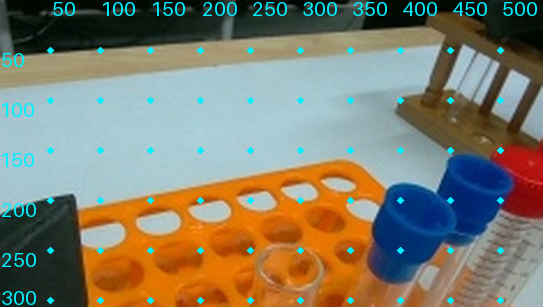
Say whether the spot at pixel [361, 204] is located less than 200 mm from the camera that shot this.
no

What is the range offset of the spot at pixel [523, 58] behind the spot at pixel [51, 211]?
249 mm

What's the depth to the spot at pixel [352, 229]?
214 mm

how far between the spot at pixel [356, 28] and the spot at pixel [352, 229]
2479 mm

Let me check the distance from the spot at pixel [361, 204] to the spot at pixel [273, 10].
2392 mm

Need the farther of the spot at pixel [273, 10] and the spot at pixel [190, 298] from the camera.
the spot at pixel [273, 10]

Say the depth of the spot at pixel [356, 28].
2572 mm

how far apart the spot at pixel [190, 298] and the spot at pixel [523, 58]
269 mm

